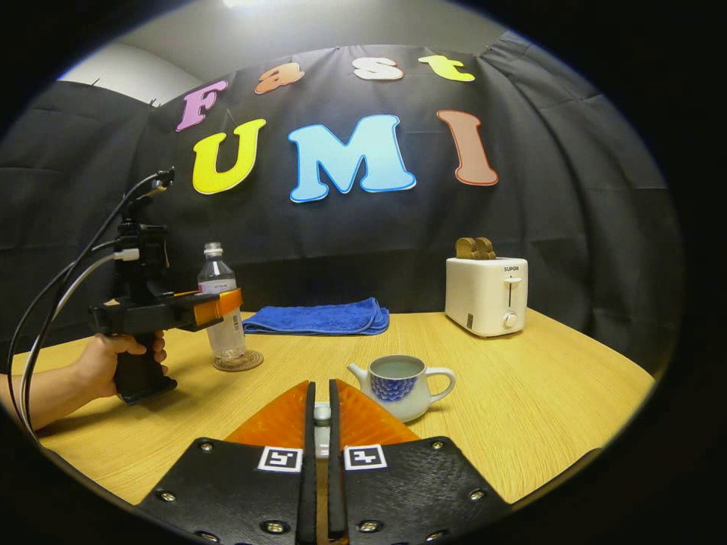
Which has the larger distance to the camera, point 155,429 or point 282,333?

Point 282,333

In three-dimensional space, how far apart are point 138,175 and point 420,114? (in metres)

1.15 metres

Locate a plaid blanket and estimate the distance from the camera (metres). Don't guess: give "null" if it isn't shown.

null

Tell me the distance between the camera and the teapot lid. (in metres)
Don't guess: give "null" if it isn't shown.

null

